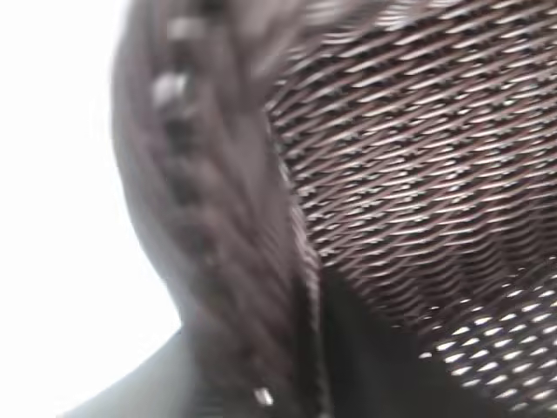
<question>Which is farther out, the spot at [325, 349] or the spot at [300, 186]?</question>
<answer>The spot at [300, 186]</answer>
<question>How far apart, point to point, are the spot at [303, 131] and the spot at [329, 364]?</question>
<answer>Approx. 11.8 cm</answer>
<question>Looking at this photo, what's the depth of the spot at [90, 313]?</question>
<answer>Approx. 20.0 cm</answer>
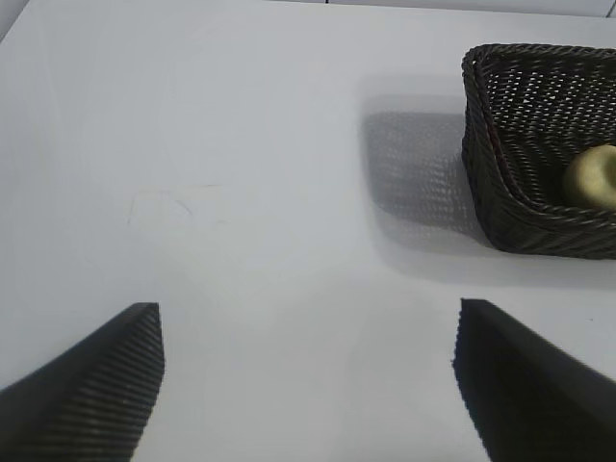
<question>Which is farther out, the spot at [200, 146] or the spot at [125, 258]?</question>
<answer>The spot at [200, 146]</answer>
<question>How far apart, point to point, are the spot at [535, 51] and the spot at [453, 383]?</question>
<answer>Approx. 29.9 cm</answer>
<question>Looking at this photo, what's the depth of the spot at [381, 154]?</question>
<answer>Approx. 50.0 cm</answer>
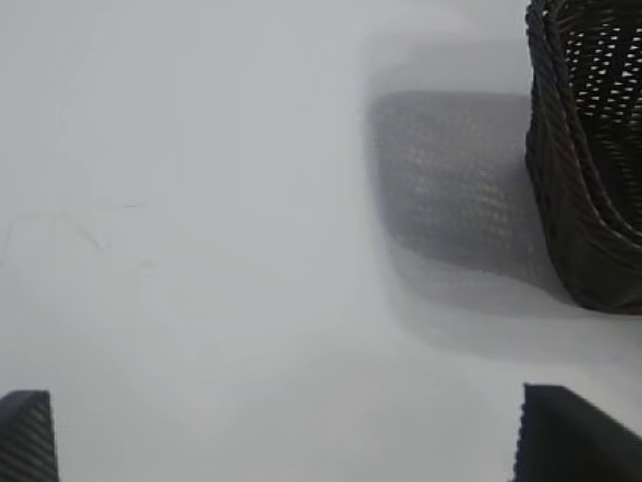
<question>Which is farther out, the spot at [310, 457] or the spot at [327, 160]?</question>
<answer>The spot at [327, 160]</answer>
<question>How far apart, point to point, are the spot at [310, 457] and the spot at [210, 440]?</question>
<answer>Approx. 4.8 cm</answer>
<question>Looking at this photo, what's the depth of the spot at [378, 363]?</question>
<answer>Approx. 40.4 cm</answer>
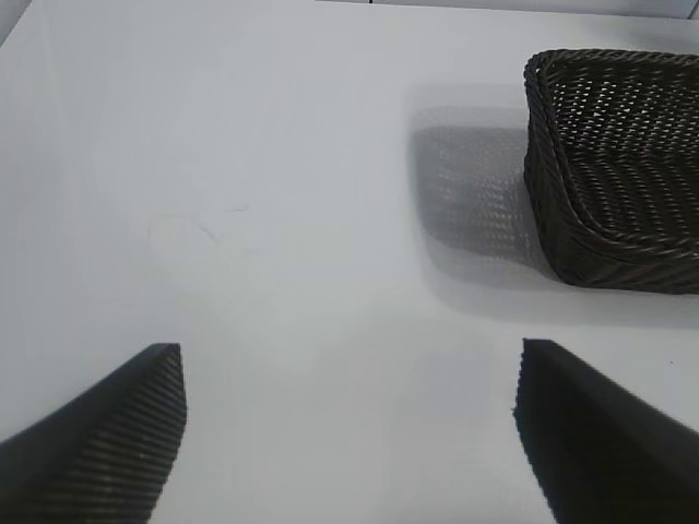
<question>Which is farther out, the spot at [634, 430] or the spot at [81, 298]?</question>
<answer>The spot at [81, 298]</answer>
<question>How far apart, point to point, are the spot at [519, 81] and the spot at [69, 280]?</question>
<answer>Approx. 46.5 cm</answer>
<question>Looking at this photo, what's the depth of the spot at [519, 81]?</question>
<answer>Approx. 59.5 cm</answer>
